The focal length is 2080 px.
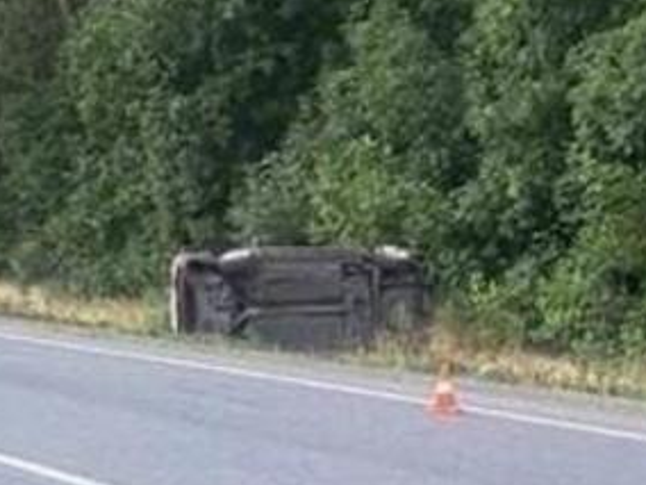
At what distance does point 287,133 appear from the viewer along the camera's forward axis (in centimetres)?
3013

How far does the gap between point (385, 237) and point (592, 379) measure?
7738 millimetres

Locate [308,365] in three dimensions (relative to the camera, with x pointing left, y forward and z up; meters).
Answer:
(0.14, 19.63, -1.15)

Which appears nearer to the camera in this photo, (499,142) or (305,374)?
(305,374)

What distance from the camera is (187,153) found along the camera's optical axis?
31020 mm

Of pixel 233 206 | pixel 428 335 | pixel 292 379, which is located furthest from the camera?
pixel 233 206

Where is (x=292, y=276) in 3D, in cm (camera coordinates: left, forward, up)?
(34, 2359, -39)

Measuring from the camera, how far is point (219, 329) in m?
23.9

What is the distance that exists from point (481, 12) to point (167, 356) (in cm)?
615

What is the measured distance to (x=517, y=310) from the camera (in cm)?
2269

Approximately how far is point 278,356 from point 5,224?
1819 centimetres

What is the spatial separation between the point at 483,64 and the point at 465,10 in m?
1.76

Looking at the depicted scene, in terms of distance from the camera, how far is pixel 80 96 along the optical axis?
34709 mm

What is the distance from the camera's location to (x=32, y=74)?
38.2 metres

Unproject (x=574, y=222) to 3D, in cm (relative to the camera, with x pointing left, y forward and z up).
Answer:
(-271, 2240, 22)

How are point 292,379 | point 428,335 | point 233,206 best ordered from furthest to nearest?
point 233,206
point 428,335
point 292,379

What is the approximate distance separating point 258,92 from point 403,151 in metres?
5.20

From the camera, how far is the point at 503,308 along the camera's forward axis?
22705 millimetres

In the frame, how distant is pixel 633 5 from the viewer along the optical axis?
849 inches

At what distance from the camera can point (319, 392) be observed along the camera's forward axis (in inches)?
653

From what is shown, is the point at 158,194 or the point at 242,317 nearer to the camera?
the point at 242,317

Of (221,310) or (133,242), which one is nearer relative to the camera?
(221,310)

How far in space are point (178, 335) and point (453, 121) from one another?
171 inches
